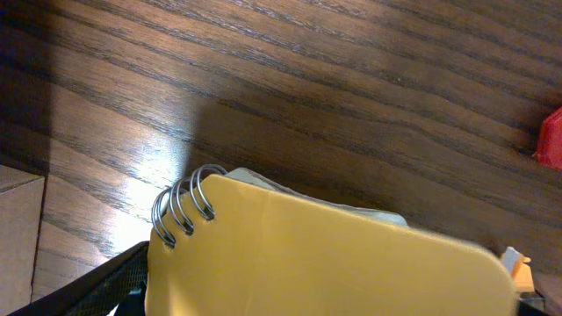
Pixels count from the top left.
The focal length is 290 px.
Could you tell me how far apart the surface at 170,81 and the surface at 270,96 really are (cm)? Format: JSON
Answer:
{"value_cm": 3.1}
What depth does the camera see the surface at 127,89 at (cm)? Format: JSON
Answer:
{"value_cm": 8.8}
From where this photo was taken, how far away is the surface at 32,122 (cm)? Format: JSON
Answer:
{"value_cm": 9.1}
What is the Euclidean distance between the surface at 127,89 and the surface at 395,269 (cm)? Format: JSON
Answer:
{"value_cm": 9.2}
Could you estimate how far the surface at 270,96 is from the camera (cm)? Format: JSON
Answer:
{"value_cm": 8.7}
